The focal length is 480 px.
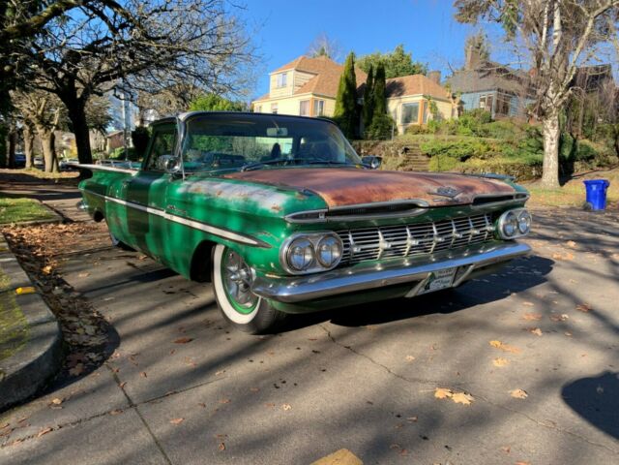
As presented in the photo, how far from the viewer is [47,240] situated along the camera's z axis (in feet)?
23.6

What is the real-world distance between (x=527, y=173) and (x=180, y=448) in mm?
23296

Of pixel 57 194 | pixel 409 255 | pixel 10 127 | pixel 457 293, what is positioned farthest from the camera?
pixel 10 127

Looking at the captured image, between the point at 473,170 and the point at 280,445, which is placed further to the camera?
the point at 473,170

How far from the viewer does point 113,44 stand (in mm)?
11938

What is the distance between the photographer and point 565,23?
1794 cm

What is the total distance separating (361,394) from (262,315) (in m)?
0.92

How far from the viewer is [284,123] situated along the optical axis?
463cm

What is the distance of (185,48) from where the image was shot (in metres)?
11.8

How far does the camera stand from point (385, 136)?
31359mm

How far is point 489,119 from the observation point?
3048 centimetres

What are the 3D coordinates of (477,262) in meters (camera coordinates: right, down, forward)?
(1.25, 0.22, 3.54)

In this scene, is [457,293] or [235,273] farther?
[457,293]

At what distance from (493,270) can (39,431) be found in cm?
334

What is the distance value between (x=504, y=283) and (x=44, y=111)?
104ft

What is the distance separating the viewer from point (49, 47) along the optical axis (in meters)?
10.9

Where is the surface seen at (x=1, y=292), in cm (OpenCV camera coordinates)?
(-262, 51, 405)

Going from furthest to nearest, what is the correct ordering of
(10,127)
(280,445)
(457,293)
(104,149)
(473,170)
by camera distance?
(104,149), (10,127), (473,170), (457,293), (280,445)

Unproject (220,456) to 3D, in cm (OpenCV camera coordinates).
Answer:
(-42, 105, 224)

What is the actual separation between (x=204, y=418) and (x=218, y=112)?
283 centimetres

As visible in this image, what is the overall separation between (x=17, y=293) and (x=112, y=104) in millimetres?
39131

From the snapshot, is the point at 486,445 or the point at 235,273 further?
the point at 235,273

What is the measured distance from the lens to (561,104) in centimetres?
1795
